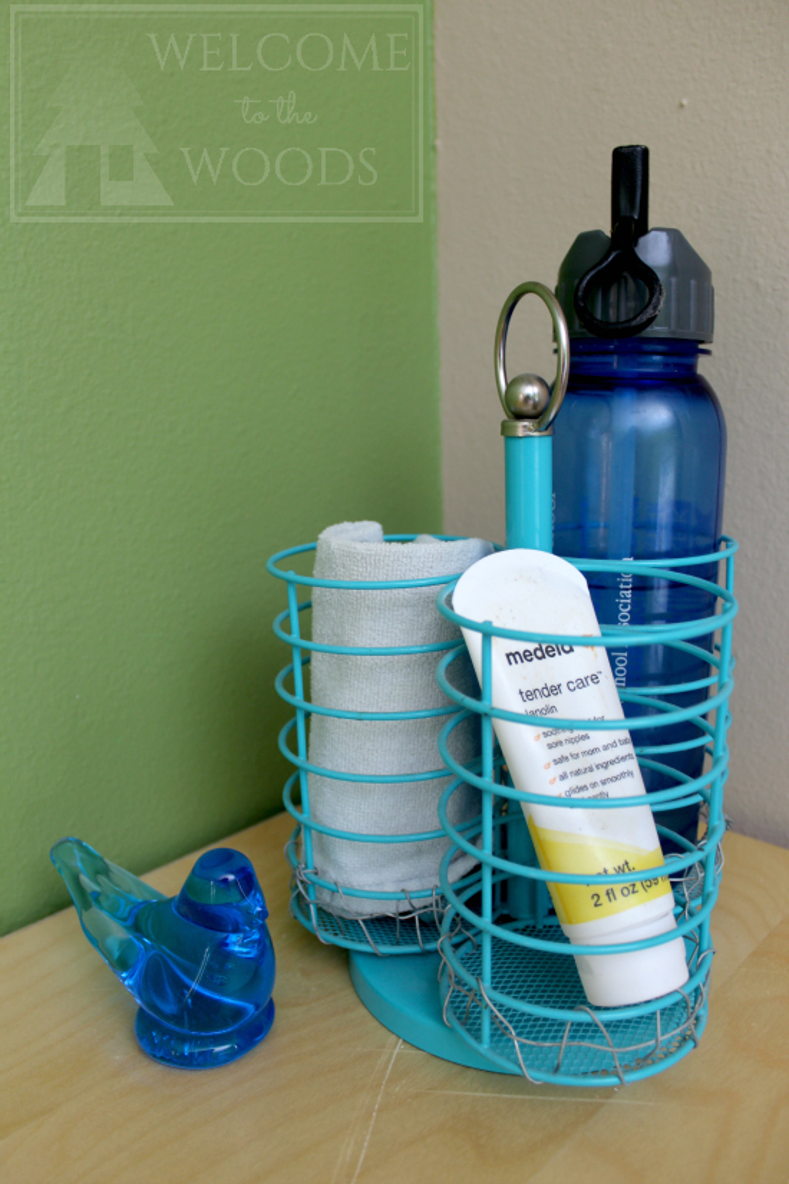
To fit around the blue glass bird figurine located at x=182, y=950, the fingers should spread 6 cm.
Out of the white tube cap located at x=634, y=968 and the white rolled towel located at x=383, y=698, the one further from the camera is the white rolled towel.
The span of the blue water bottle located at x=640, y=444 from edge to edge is 6 cm.
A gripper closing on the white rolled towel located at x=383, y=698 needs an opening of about 6 cm.
